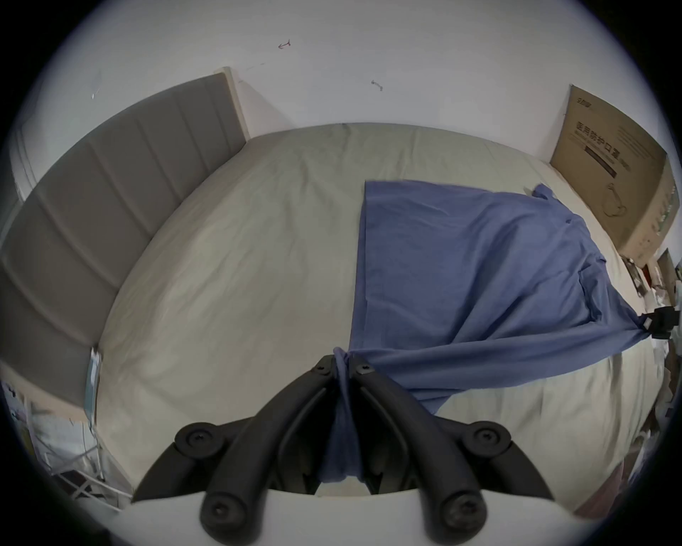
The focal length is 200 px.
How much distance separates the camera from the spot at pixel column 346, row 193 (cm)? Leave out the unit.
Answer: 34.1
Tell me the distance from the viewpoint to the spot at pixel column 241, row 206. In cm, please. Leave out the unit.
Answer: 35.8
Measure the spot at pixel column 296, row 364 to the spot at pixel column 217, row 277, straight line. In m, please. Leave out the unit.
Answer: 0.175
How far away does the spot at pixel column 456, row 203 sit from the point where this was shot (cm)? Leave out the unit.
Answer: 29.9
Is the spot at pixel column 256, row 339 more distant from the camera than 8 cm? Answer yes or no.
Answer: yes
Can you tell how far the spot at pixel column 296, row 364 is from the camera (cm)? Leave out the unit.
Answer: 18.5
